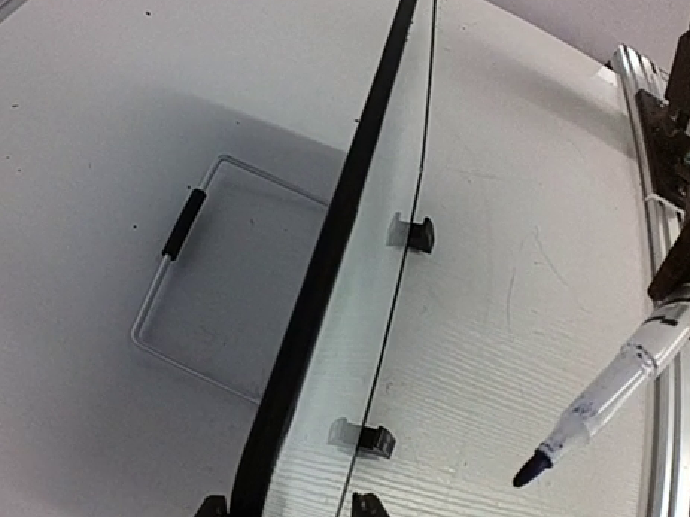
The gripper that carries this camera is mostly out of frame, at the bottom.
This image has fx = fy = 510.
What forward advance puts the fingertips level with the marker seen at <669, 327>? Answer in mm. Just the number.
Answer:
6
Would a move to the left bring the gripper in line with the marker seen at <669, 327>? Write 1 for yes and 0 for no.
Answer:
0
